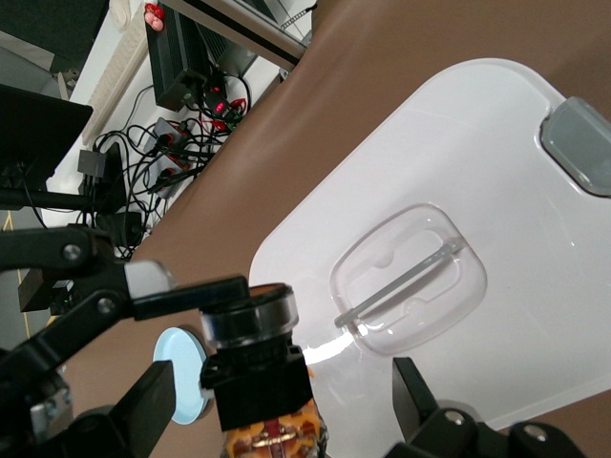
What depth would a depth sensor at the camera report for the spot near (257, 382) (metres)? Leave out the unit.
Answer:
0.144
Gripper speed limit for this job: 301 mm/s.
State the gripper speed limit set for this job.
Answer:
301 mm/s
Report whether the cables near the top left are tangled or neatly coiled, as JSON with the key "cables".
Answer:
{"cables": "tangled"}
what depth is the spot at (545, 113) at
Answer in metres. Leave out the unit.
Answer:
0.237
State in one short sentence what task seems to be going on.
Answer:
A robot gripper seems to be handling a container with amber-coloured contents over a table.
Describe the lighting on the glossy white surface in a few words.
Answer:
Bright, with a glare spot
is the spot at (370, 94) nearer to camera compared to the spot at (422, 207)
True or false?
Answer:
false
